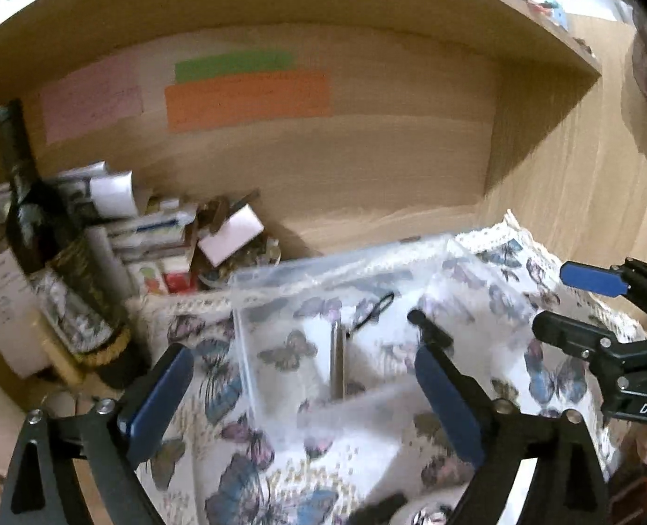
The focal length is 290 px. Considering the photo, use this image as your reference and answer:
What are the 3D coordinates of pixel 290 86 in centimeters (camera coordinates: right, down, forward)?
(-3.8, -21.8, 30.6)

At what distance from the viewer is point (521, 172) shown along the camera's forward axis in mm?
391

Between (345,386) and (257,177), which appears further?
(257,177)

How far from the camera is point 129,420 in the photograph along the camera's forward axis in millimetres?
57

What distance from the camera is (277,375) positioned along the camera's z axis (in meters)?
0.253

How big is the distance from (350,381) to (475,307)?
19.4 cm

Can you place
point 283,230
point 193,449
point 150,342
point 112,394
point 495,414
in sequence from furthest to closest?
1. point 283,230
2. point 150,342
3. point 112,394
4. point 193,449
5. point 495,414

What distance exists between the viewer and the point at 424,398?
0.753ft

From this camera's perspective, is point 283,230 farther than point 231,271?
Yes

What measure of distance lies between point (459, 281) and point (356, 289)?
5.10 inches

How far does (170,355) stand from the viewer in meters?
0.090

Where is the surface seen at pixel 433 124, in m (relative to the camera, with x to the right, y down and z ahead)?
(0.175, -0.217, 0.393)

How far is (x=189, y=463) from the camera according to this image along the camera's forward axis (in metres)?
0.170

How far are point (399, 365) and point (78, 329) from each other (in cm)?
29.8

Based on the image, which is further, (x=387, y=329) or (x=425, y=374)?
(x=387, y=329)

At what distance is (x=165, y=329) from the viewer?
27.9cm

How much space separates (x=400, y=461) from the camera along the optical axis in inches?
7.18

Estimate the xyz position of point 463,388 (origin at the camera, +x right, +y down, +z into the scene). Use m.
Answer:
(0.045, 0.040, 0.077)

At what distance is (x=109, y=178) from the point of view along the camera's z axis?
189 millimetres

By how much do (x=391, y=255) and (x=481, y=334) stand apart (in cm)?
14.4

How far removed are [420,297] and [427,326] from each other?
67 mm

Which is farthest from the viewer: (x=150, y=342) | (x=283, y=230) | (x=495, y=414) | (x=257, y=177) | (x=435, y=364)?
(x=283, y=230)

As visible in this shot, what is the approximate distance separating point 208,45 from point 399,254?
33.5cm
